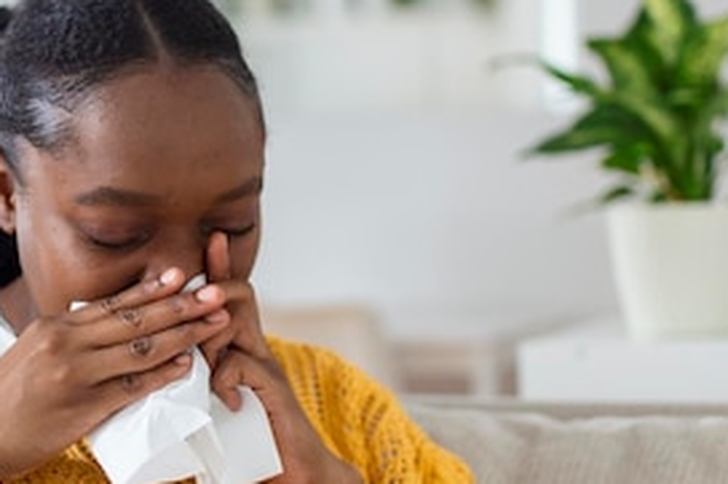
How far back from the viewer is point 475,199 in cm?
411

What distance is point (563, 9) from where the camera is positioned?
4015mm

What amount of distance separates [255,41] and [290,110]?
7.0 inches

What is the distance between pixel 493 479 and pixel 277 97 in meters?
2.67

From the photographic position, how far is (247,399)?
1376 millimetres

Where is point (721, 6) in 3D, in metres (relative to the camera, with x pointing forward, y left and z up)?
(3.90, -0.72, 0.48)

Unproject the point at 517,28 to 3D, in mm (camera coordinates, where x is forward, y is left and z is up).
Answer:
(4061, -326, 453)

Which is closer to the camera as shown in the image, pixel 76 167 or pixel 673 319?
pixel 76 167

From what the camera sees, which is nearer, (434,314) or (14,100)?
(14,100)

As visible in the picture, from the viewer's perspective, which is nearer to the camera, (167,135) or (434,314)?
(167,135)

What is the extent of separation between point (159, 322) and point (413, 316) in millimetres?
2810

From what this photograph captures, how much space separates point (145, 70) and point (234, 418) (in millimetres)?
257

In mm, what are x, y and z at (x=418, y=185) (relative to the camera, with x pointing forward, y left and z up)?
(4159, -120, 122)

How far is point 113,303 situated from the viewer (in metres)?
1.30

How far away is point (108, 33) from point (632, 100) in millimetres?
1186

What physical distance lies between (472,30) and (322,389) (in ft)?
8.51

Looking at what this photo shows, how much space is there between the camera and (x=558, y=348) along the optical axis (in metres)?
2.43

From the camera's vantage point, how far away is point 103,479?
1.36 metres

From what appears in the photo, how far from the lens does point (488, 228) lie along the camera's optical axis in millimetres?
4096

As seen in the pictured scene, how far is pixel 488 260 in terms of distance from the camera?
410 cm

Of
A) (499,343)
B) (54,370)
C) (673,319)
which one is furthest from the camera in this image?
(499,343)

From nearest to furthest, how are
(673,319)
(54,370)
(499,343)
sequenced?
1. (54,370)
2. (673,319)
3. (499,343)

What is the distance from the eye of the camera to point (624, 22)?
396 cm
